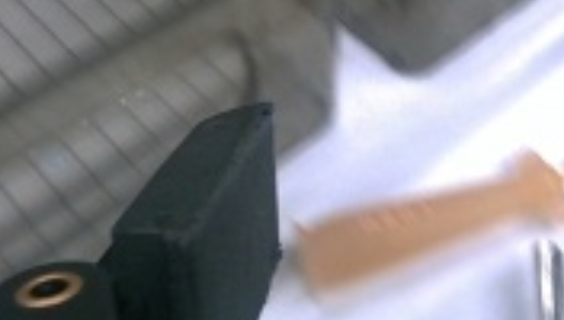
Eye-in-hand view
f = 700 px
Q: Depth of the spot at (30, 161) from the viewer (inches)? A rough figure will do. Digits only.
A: 6
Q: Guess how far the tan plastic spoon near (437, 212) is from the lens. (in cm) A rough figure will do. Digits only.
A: 19
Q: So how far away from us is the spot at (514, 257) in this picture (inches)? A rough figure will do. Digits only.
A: 8
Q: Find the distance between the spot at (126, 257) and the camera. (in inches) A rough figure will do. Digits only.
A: 3
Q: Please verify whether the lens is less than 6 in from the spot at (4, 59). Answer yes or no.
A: No
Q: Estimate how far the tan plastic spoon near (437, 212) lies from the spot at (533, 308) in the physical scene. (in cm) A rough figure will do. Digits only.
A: 4
